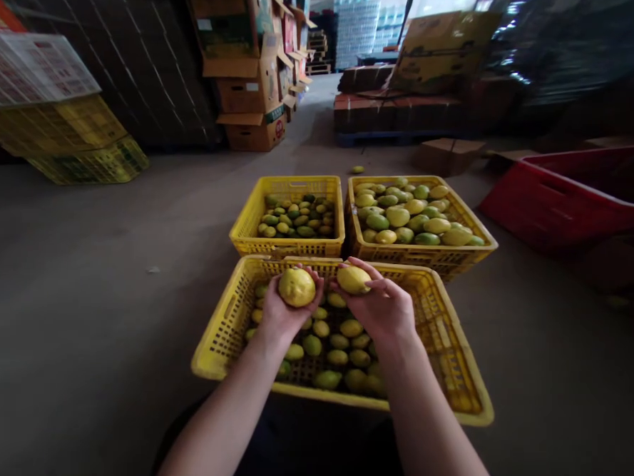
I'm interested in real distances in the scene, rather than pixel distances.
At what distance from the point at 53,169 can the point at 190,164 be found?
0.872 m

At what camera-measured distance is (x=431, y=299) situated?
587 millimetres

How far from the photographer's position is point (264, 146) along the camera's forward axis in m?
1.702

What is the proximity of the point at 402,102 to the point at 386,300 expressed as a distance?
1932 mm

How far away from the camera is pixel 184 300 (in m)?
0.723

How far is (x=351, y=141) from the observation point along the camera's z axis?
1761 millimetres

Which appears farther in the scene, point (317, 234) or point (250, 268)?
point (317, 234)

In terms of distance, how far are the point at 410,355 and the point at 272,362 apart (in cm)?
16.2

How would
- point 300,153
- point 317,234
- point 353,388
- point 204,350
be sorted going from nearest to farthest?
point 204,350 < point 353,388 < point 317,234 < point 300,153

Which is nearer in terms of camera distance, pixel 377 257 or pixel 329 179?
pixel 377 257

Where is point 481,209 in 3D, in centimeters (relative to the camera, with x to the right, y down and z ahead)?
(80.0, -19.3, 124.6)

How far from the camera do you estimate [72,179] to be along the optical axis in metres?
1.357

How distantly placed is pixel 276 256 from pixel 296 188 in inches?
19.05

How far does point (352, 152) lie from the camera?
1.738m

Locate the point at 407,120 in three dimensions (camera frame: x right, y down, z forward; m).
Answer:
(0.596, -1.053, 1.608)

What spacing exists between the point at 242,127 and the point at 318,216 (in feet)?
4.135

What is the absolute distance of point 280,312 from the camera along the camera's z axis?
320 millimetres

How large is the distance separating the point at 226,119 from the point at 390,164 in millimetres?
1230

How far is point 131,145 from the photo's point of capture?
4.698 feet

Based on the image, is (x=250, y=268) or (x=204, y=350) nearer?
(x=204, y=350)

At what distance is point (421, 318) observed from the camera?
0.630 metres

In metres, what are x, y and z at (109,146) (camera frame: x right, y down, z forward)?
(-1.360, -0.803, 1.285)

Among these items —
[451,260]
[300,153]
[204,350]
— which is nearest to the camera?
[204,350]
